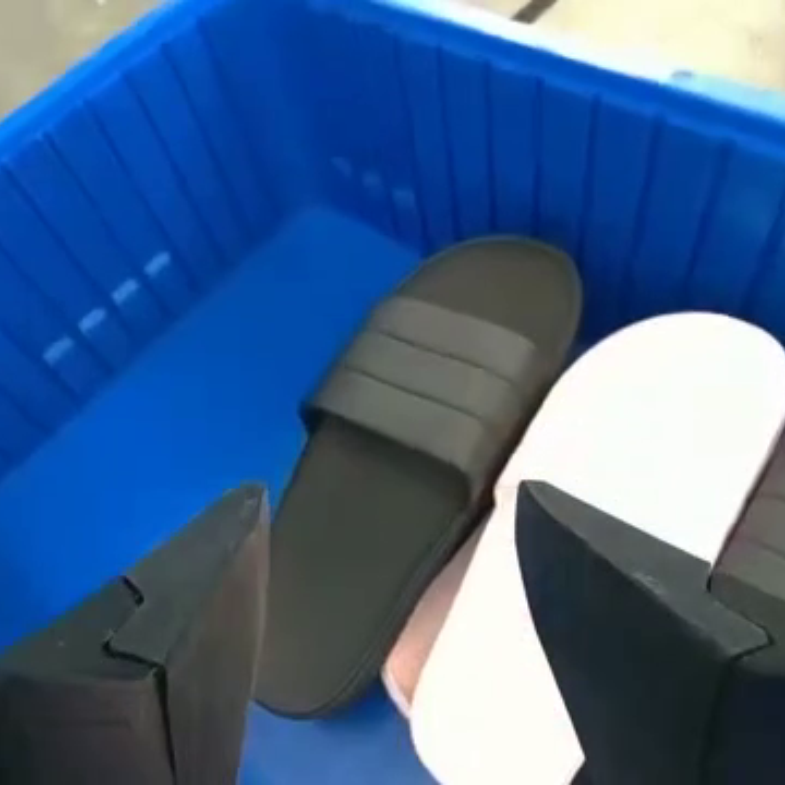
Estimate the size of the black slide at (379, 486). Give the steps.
Actual span ≈ 27.6 cm
Endpoints: (262, 702), (515, 239)
Span in pixels = √((515 - 262)² + (702 - 239)²) = 528 px
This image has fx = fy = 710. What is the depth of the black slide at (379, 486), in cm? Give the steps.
Distance = focal length · actual span / span in pixels = 710 · 27.6 / 528 = 37.1 cm
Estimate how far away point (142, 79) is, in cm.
45.3
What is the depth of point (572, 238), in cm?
41.3
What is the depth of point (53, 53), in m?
2.537
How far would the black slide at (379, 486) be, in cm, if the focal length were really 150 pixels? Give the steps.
Distance = focal length · actual span / span in pixels = 150 · 27.6 / 528 = 7.8 cm
